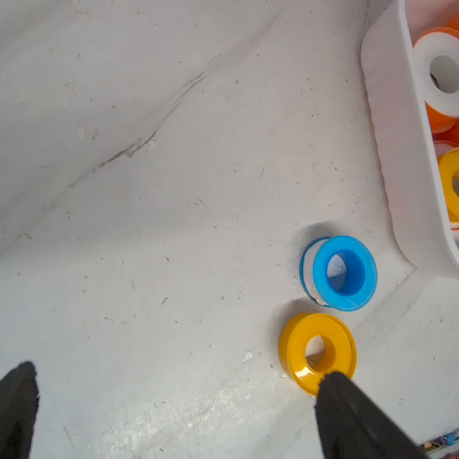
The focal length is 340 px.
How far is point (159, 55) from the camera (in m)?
0.292
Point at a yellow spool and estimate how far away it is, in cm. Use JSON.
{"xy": [310, 325], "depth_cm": 26.0}
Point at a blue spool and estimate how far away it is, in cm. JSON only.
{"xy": [345, 291], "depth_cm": 27.4}
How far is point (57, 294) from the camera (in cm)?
25.1
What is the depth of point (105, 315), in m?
0.254
